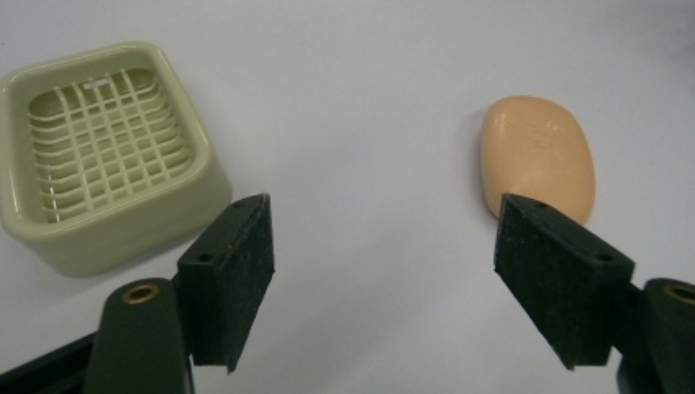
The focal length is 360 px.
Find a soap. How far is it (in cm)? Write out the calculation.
Position in the image: (540, 155)
Endpoints: (481, 159), (592, 159)
Size in pixels = 592 - 481 = 111 px
Actual size ≈ 5.6 cm
Distance from the camera = focal length · actual size / size in pixels = 360 · 5.6 / 111 = 18.2 cm
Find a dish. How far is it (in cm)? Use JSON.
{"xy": [102, 151], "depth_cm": 17.9}
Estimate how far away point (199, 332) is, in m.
0.070
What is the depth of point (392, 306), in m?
0.156
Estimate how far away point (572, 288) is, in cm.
7.1
